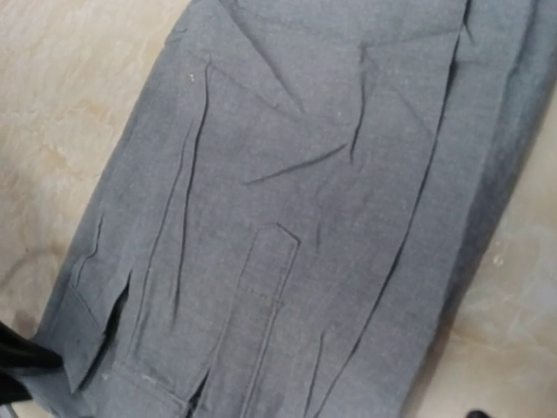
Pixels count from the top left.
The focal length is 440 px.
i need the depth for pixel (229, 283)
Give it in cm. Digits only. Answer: 21.6
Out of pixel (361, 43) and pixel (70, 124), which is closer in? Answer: pixel (361, 43)
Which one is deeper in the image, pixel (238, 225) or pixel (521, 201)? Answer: pixel (238, 225)
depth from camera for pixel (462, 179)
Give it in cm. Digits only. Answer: 17.9
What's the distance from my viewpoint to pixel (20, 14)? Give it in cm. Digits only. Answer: 48.5
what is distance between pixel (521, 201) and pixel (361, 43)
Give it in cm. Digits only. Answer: 11.2
